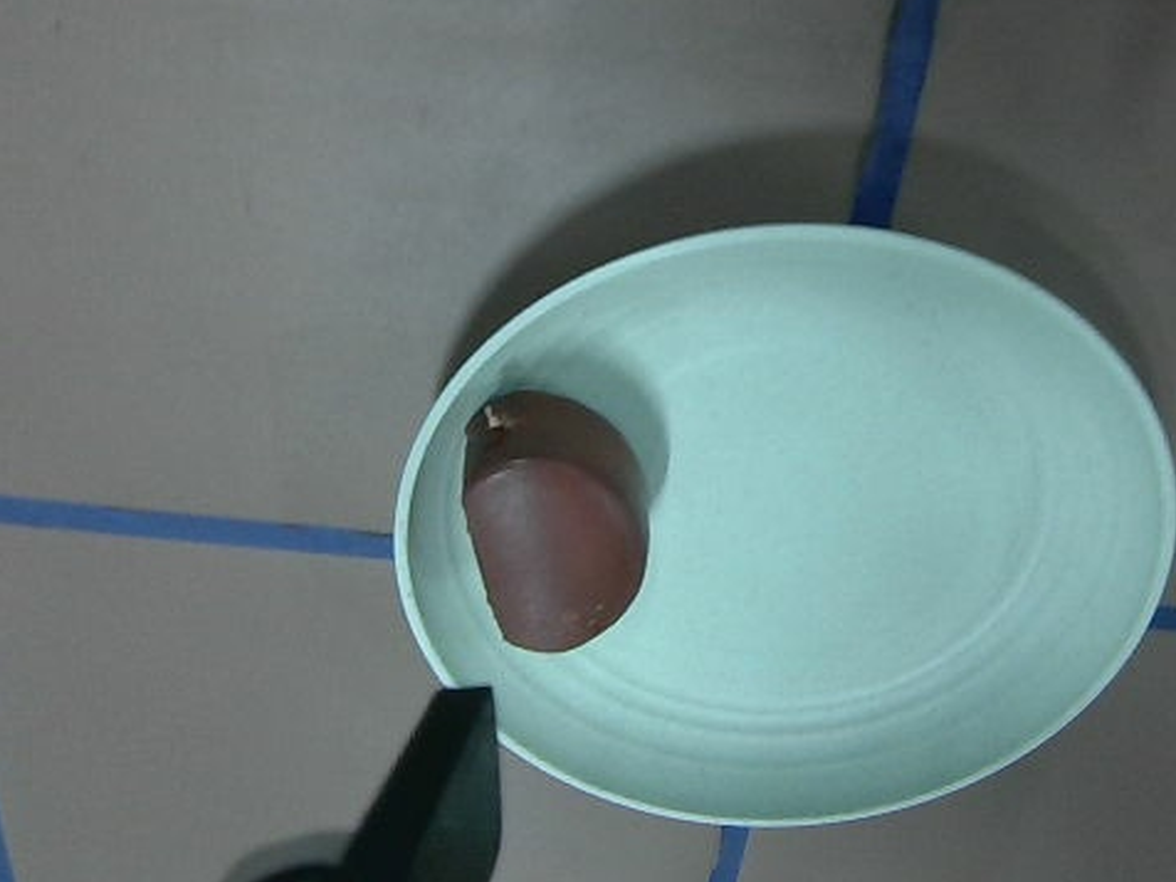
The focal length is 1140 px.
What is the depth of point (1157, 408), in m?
0.306
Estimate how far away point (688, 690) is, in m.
0.341
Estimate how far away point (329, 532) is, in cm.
31.6
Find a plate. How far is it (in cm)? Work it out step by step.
Pixel: (905, 463)
Edge pixels: (396, 525), (1174, 525)
Size in the image = 1174 - 396 = 778 px
Real size ≈ 19.7 cm
Depth = focal length * real size / size in the image = 1140 * 19.7 / 778 = 28.9 cm
